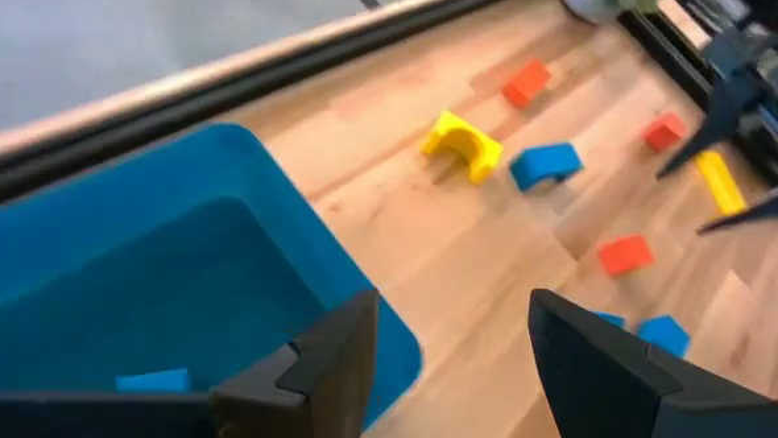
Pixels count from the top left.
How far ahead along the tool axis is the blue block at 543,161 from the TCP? approx. 29.3 cm
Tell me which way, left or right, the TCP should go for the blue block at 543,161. right
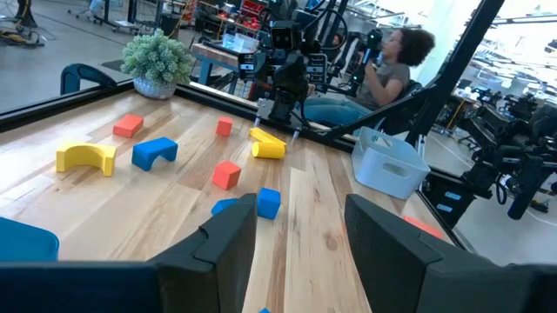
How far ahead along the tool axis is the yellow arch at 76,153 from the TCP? approx. 24.2 cm
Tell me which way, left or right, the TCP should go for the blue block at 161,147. left
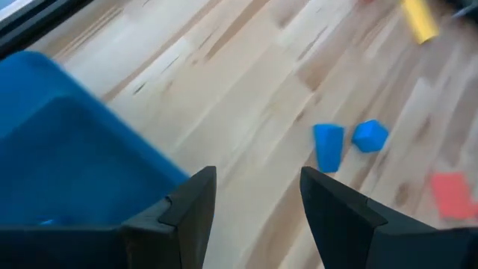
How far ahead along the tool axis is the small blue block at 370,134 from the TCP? approx. 20.4 cm
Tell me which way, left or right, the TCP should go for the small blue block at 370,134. right
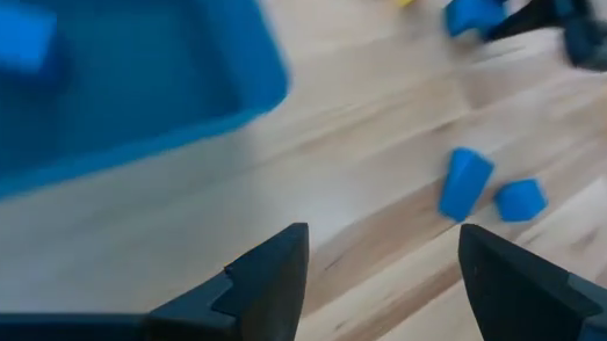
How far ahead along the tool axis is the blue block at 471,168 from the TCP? approx. 21.8 cm
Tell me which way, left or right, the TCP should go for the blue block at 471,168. right
